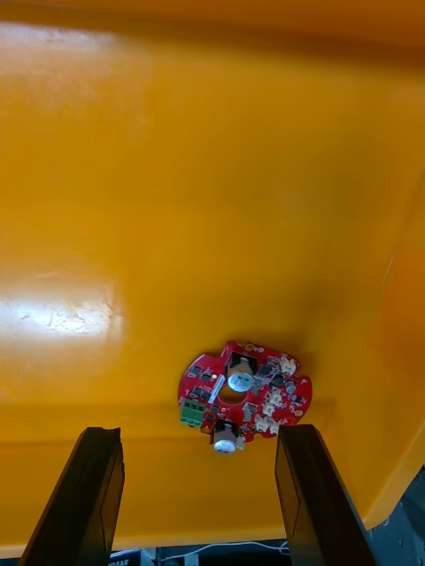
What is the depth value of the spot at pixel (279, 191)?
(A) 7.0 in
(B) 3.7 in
A

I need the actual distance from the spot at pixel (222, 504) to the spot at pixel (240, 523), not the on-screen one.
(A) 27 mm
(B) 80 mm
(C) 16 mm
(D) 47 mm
C

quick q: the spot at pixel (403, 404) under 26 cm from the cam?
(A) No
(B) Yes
B

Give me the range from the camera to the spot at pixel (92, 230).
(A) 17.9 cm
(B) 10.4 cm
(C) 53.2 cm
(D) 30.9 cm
A

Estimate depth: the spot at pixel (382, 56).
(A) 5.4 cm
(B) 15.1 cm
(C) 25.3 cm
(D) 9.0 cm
B

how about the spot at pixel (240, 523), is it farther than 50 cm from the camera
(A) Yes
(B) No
B

